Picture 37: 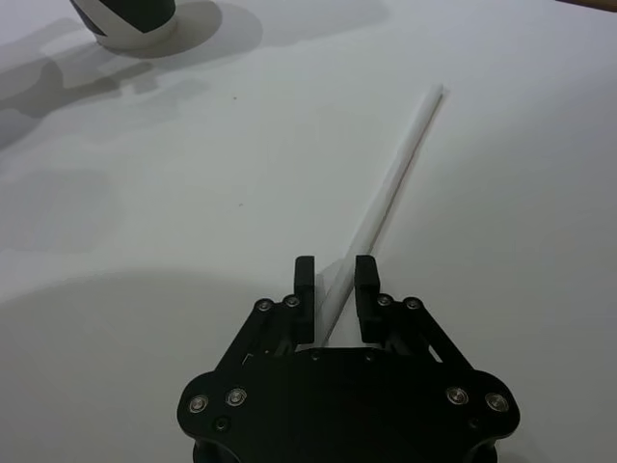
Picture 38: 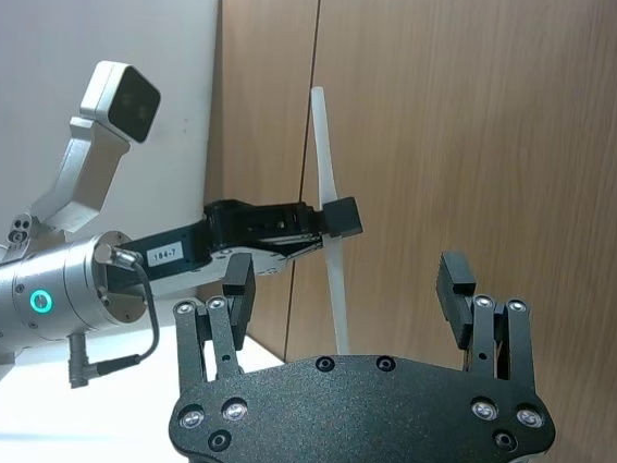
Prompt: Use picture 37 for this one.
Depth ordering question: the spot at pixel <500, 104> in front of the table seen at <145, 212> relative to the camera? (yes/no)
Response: No.

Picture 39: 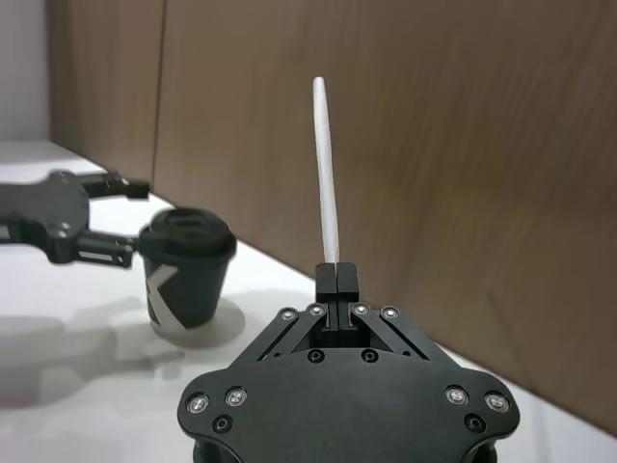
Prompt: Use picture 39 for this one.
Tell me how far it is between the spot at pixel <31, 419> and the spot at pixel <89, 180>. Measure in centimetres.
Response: It comes to 19.2 cm.

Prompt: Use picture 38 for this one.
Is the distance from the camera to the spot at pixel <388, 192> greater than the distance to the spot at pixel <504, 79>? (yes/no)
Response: Yes.

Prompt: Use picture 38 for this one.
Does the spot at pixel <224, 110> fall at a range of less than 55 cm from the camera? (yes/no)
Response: No.

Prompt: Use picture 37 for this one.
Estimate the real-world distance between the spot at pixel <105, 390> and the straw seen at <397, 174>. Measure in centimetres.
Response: Straight line: 18.3 cm.

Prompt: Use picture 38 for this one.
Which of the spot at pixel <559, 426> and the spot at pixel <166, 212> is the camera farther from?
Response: The spot at pixel <166, 212> is deeper.

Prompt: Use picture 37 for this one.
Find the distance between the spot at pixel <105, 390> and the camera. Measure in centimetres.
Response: It's roughly 15.7 cm from the lens.

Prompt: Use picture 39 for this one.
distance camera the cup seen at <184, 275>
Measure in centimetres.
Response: That's 33.8 cm.

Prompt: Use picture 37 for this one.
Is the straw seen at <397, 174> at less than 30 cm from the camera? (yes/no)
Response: Yes.

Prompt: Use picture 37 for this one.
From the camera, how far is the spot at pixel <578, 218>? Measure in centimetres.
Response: Approximately 21.1 cm.

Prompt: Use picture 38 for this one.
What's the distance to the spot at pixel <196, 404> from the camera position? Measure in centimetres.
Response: Around 11.9 cm.

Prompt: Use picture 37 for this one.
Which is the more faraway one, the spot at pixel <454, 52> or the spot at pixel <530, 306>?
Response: My answer is the spot at pixel <454, 52>.

